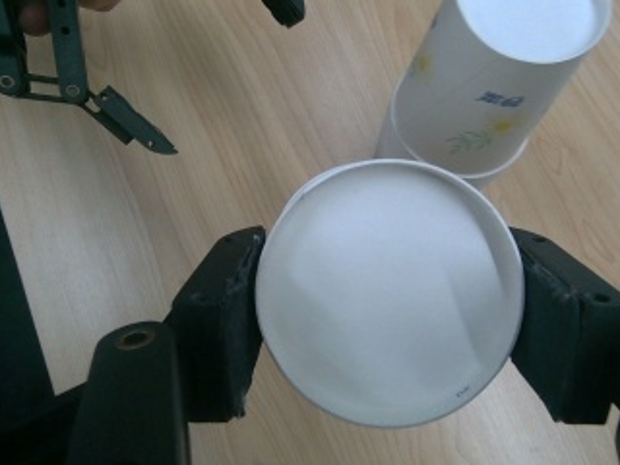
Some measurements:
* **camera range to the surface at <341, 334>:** 8.7 centimetres.
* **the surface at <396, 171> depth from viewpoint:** 8.6 centimetres.
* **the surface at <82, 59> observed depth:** 18.2 centimetres.
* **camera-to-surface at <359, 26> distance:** 33.7 centimetres.
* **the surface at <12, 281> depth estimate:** 33.8 centimetres.
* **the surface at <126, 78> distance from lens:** 33.4 centimetres.
